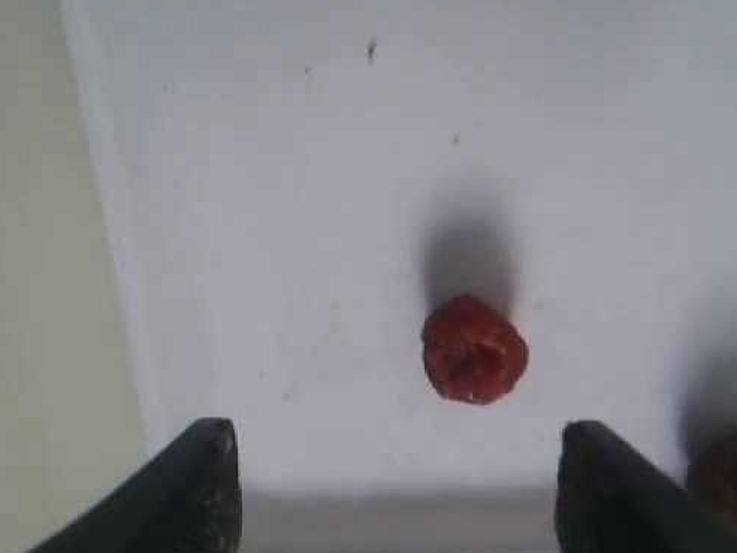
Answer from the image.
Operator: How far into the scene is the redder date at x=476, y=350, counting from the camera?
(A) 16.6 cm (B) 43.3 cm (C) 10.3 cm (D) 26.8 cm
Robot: A
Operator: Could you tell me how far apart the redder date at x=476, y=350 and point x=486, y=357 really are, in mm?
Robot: 3 mm
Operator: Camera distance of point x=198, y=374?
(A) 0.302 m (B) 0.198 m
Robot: B
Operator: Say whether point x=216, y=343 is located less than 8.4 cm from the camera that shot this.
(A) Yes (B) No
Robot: B
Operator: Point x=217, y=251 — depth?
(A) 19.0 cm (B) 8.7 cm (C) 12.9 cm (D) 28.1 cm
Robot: A
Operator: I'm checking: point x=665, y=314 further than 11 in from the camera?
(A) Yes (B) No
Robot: B
